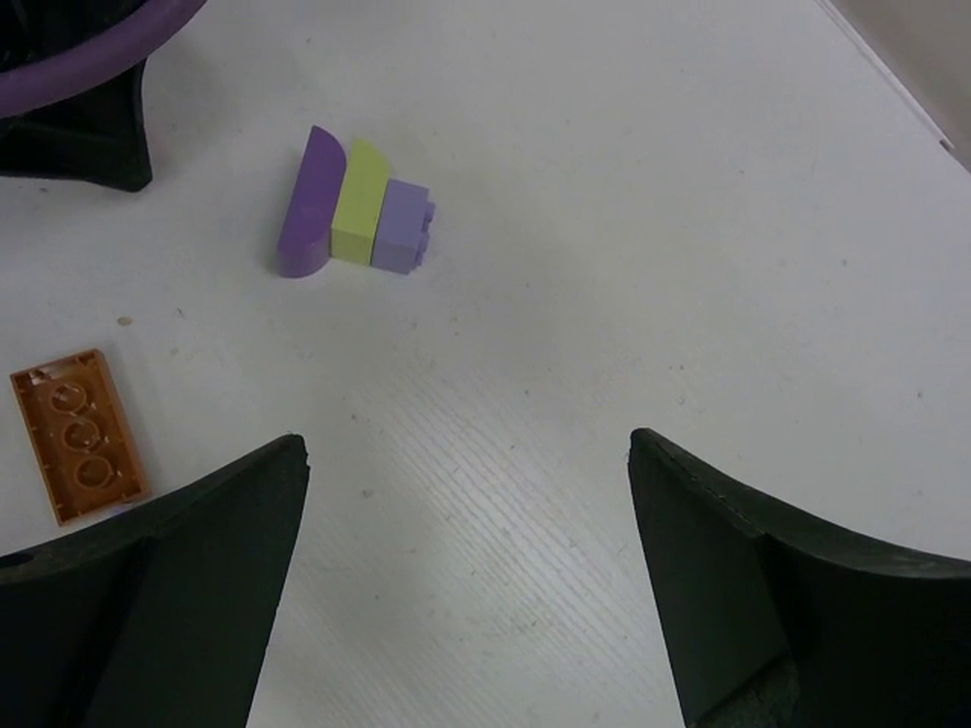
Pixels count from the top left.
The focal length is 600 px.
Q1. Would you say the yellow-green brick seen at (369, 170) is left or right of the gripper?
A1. left

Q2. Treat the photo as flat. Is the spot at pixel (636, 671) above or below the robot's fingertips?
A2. below

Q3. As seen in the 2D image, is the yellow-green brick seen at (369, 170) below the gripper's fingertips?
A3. no

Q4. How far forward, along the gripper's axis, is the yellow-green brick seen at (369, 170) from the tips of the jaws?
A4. 16.2 cm

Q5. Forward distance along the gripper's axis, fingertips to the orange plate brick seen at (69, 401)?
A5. 6.3 cm

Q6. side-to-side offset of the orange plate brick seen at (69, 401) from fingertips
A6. left by 16.4 cm

